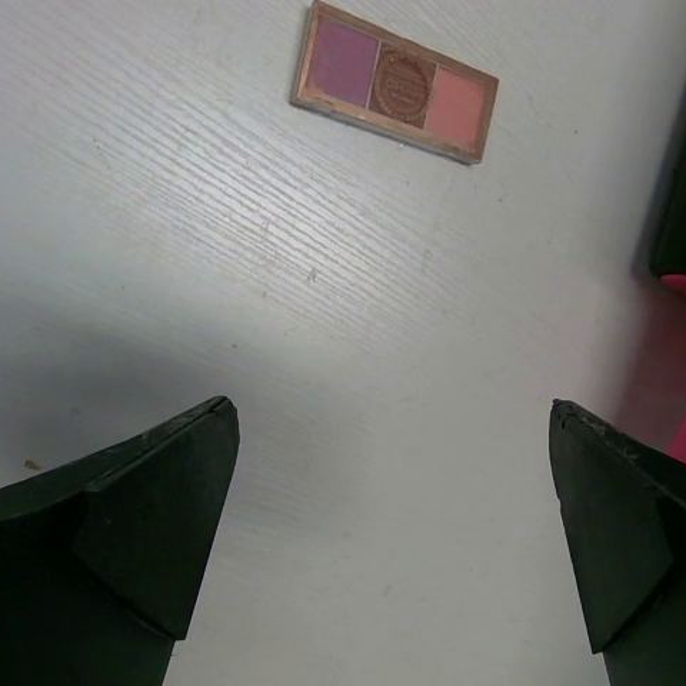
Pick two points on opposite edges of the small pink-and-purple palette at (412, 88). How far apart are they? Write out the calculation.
Physical size ≈ 10.5 cm
Endpoints: (304, 51), (492, 116)
Size in pixels = sqrt((492 - 304)^2 + (116 - 51)^2) = 199 px
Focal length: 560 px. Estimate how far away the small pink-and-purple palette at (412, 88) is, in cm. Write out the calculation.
Distance from the camera = focal length * physical size / size in pixels = 560 * 10.5 / 199 = 29.5 cm
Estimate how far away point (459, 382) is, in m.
0.333
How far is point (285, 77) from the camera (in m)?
0.267
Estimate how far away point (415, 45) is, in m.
0.283
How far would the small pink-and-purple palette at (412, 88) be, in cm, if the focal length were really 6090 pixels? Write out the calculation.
Distance from the camera = focal length * physical size / size in pixels = 6090 * 10.5 / 199 = 321.3 cm
